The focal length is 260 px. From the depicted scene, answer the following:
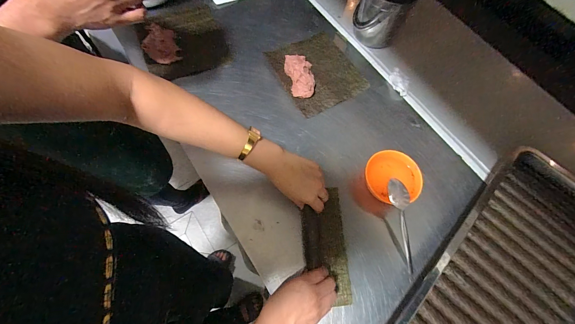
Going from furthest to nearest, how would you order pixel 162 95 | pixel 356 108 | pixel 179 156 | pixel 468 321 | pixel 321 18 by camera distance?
1. pixel 179 156
2. pixel 321 18
3. pixel 356 108
4. pixel 468 321
5. pixel 162 95

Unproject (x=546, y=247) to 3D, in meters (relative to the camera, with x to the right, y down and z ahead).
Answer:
(0.475, 0.155, 0.467)

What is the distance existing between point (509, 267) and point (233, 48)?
724 millimetres

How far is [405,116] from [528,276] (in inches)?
14.31

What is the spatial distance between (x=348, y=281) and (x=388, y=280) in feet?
0.25

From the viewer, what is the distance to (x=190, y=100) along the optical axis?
32.6 cm

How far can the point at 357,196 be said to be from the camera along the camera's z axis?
1.668 feet

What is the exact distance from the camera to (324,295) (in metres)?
0.38

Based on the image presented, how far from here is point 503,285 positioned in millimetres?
442

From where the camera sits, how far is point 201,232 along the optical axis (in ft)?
4.01

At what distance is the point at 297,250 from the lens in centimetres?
46.0

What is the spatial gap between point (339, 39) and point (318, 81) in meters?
0.15

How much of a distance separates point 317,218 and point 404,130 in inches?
10.72

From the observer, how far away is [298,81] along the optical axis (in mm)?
572

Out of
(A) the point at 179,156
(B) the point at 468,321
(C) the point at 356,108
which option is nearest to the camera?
(B) the point at 468,321

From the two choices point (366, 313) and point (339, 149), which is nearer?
point (366, 313)

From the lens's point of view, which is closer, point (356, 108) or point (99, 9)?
point (99, 9)

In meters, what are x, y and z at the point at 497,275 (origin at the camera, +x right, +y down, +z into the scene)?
(0.369, 0.199, 0.448)

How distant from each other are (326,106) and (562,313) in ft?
1.82

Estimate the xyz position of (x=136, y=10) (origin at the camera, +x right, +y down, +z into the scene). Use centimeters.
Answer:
(-20.7, -20.8, 35.1)

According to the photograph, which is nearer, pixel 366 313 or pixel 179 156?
pixel 366 313

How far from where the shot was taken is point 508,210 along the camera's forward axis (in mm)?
485

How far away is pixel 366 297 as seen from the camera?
0.44m
